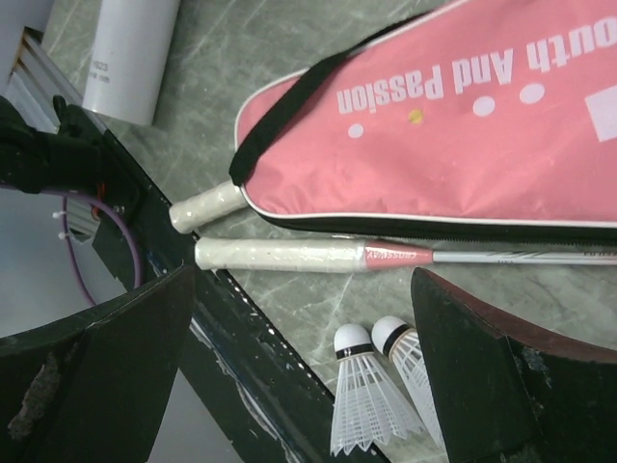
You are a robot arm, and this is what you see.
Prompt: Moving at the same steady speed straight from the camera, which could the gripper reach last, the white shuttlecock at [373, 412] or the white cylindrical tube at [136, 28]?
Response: the white cylindrical tube

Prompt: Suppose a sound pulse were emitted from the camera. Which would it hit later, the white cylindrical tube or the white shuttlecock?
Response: the white cylindrical tube

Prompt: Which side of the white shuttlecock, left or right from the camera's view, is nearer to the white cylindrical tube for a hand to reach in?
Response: left

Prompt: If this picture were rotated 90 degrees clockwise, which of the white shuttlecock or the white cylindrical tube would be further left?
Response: the white shuttlecock

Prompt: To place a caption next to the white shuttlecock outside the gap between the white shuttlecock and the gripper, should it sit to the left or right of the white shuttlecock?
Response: right

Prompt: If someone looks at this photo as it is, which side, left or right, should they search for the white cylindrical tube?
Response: left

